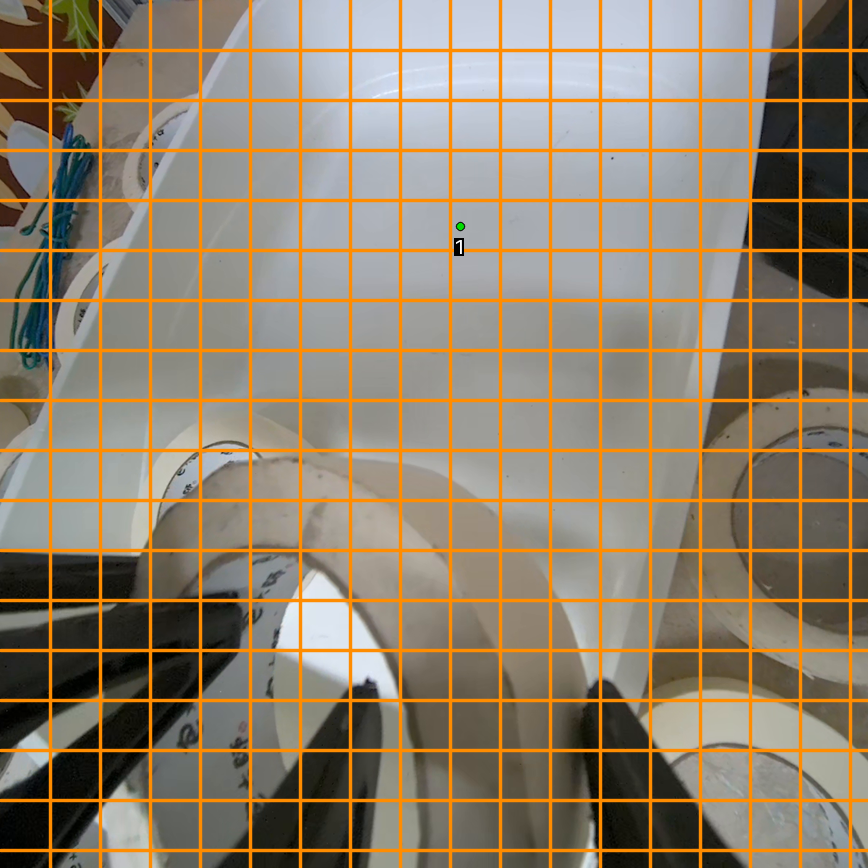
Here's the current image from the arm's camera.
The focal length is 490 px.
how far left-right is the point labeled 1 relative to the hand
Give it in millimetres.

left: 13

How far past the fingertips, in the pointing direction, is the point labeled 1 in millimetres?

298

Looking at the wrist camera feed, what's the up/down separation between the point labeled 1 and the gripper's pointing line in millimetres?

up: 56

